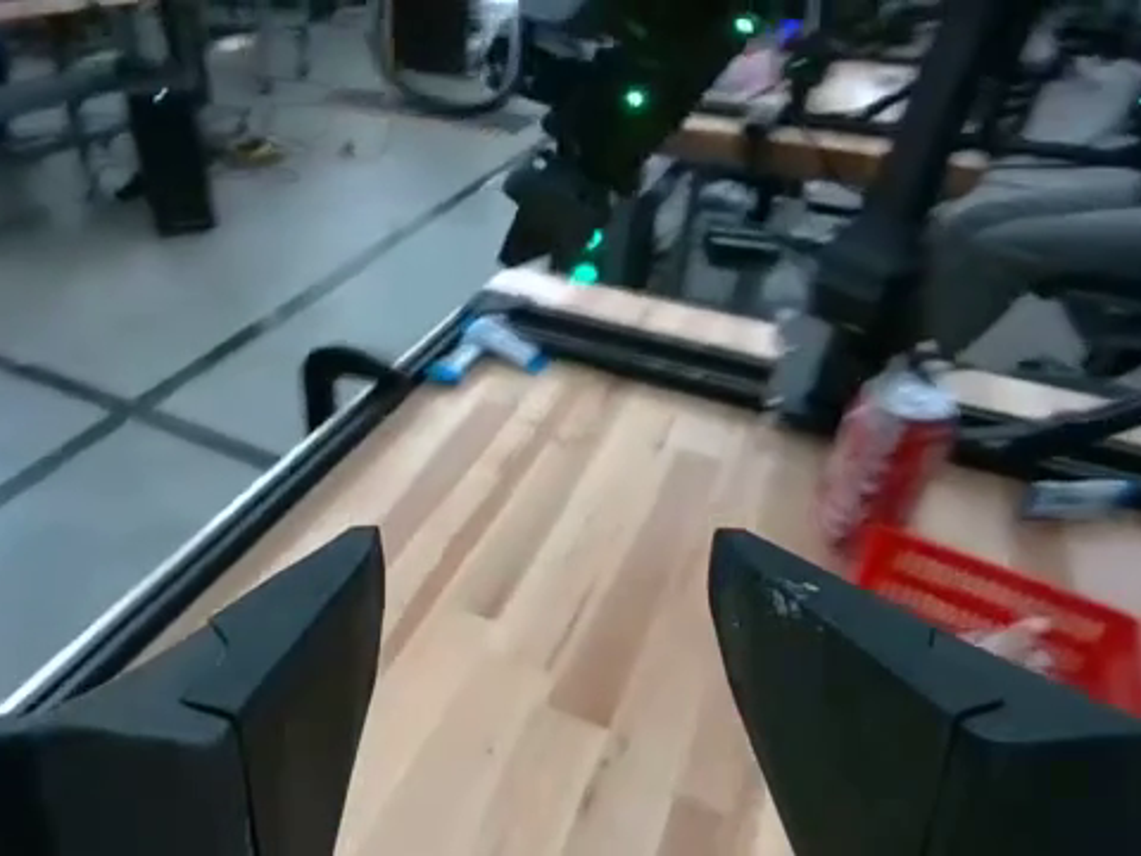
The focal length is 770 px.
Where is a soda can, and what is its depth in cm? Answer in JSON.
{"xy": [894, 438], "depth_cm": 49.5}
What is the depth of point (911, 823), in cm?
6.5
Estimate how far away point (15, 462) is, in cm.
201.0
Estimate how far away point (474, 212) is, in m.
3.62
